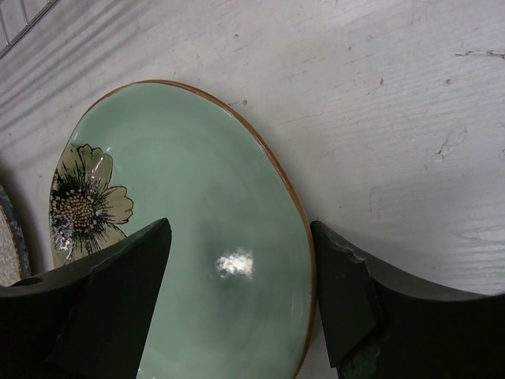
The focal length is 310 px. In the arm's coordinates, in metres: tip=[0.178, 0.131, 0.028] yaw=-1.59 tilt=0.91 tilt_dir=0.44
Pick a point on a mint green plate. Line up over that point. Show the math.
Mint green plate: pixel (158, 150)
Going straight down, the gripper lands at: (254, 223)
Error right in the image ≈ -0.067 m
Error up in the image ≈ 0.039 m
Image right, in the arm's axes = (cos(yaw), sin(yaw)) = (cos(-1.59), sin(-1.59)) = (-0.019, -1.000)
Image up, in the arm's axes = (-sin(yaw), cos(yaw)) = (1.000, -0.019)
Move = error right * image right + error up * image up = -0.067 * (-0.019, -1.000) + 0.039 * (1.000, -0.019) = (0.040, 0.066) m
New position = tip + move = (0.178, 0.131) + (0.040, 0.066) = (0.218, 0.197) m
Distance to move = sqrt(0.040^2 + 0.066^2) = 0.077 m
Lined up before moving (within 0.02 m)? 0.077 >= 0.02, so no
